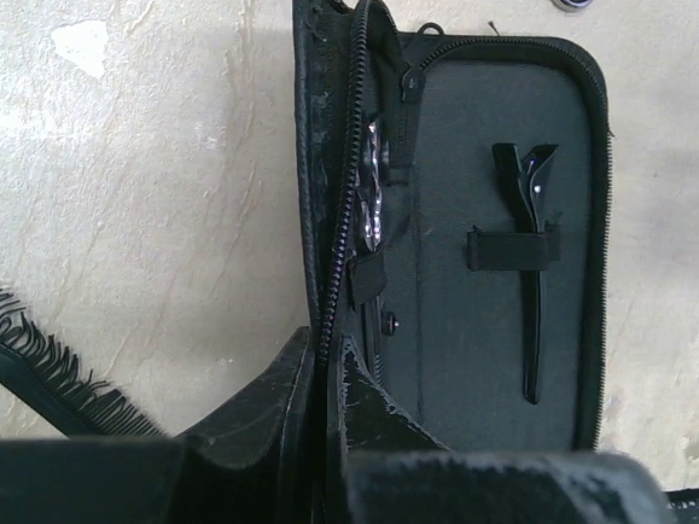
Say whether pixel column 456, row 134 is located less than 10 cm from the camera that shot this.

no

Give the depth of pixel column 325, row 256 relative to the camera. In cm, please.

around 12.5 cm

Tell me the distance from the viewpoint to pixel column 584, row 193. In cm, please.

around 22.7 cm

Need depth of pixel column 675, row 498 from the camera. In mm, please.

around 290 mm

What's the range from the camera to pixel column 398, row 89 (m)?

around 0.183 m

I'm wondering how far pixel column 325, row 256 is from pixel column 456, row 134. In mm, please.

around 105 mm

